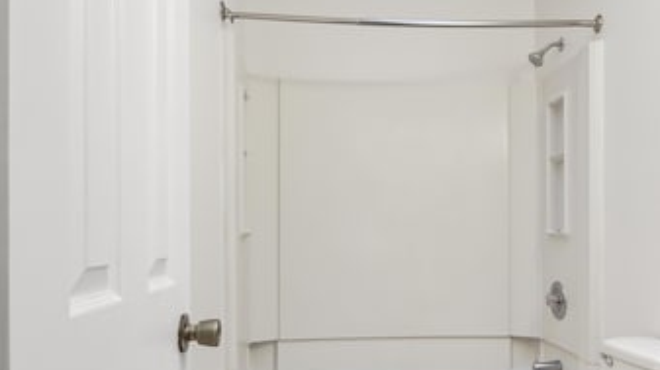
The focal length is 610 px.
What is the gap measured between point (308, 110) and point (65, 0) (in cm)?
250

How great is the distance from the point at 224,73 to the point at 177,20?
55.5 inches

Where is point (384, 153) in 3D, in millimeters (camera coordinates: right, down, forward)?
(282, -152, 3097)

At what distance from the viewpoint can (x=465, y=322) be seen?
118 inches

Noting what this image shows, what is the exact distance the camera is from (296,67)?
3.15 m

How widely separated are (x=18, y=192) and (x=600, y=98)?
2.26 m

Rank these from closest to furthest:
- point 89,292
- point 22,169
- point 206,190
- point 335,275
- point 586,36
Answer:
point 22,169 → point 89,292 → point 206,190 → point 586,36 → point 335,275

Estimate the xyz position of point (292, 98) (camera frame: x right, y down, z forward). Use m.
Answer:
(-0.18, -0.42, 3.09)

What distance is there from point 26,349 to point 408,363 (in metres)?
2.72

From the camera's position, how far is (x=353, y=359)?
9.84ft

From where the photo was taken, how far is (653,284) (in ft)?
6.47

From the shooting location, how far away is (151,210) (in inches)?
34.7

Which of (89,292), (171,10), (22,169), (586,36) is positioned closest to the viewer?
(22,169)

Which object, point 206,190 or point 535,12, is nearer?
point 206,190

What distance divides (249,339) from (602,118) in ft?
6.09

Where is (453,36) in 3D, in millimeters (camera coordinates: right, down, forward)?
(637, -752, 3173)

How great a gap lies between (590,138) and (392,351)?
1.42m

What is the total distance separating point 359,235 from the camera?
3055mm

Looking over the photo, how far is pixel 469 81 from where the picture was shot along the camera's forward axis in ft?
10.3

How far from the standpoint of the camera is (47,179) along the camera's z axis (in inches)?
21.2

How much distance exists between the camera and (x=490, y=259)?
303 cm

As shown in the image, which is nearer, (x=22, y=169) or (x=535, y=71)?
(x=22, y=169)

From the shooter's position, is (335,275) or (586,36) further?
(335,275)
